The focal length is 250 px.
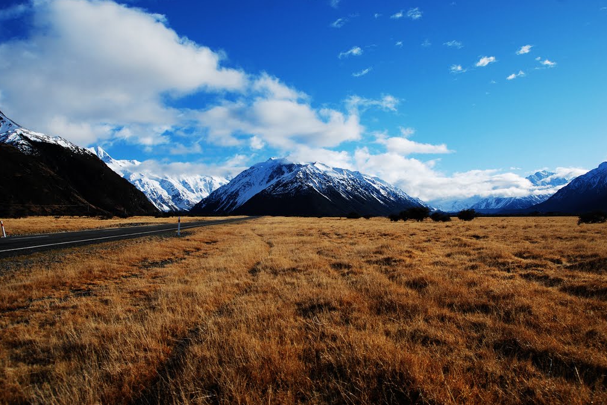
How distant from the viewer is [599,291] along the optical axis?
6772mm

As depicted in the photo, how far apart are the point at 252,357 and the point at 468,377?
3.13 m

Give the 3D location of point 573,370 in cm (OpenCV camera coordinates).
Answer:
(399, 251, 371)

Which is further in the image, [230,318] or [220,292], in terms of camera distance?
[220,292]

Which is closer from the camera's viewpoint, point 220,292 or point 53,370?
point 53,370

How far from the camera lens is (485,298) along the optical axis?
6520 mm

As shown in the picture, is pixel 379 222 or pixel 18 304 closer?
pixel 18 304

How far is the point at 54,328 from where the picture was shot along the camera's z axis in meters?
5.45

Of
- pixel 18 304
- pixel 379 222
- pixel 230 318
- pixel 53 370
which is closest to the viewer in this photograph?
pixel 53 370

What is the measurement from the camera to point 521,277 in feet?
28.1

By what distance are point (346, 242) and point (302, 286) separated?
1131 centimetres

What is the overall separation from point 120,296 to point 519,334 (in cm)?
986

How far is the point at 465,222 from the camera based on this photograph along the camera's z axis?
45221mm

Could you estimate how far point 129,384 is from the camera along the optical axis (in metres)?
3.61

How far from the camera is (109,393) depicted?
3.38 metres

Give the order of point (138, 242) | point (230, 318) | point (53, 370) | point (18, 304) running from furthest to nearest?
point (138, 242) > point (18, 304) > point (230, 318) > point (53, 370)

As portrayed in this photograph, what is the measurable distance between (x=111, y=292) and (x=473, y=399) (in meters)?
9.48

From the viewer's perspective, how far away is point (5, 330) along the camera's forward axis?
5.41 m

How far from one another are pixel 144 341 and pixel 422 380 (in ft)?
15.6

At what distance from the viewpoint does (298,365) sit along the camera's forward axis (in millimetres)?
3780

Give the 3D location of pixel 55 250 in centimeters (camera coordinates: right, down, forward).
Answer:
(-1391, 272, 1401)

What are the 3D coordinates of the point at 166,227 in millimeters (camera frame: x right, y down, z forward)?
(-17193, 3292, 31411)

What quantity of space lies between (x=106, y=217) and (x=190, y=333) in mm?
69199
